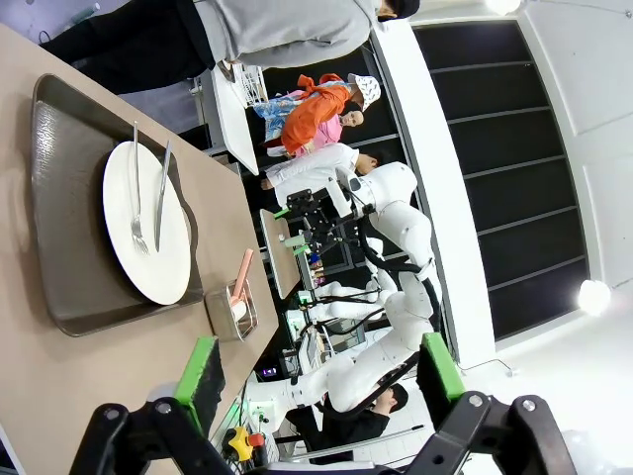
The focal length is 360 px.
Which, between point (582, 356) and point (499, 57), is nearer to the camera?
point (582, 356)

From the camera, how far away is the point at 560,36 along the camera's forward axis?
3598 mm

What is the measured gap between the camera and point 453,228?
4531 millimetres

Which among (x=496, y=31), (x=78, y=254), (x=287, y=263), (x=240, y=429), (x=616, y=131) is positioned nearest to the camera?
(x=78, y=254)

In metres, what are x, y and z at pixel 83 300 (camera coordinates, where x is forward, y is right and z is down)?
(0.339, -0.257, 0.063)

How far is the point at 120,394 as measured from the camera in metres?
0.353

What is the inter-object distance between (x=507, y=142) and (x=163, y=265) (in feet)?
16.797

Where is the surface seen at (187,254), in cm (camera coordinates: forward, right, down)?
(61.2, -22.7, 2.1)

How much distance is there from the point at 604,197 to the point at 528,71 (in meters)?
2.197

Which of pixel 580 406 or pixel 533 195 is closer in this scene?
pixel 580 406

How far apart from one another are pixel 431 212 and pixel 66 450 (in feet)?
15.372

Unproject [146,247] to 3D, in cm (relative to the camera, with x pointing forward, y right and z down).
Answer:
(49.5, -25.0, 0.7)

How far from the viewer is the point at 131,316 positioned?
401 millimetres

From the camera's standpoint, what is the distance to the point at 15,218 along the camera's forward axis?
0.845 feet

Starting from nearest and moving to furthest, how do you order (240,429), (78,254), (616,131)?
(78,254), (240,429), (616,131)

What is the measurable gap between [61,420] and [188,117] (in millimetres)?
3343

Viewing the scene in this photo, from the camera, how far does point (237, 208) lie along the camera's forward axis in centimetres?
117.8

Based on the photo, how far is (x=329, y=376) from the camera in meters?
1.152

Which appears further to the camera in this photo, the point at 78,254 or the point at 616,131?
the point at 616,131

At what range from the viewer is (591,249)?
427.7cm

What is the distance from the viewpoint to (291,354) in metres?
2.503

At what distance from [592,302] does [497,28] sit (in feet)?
14.182

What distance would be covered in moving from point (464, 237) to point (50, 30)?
15.751ft
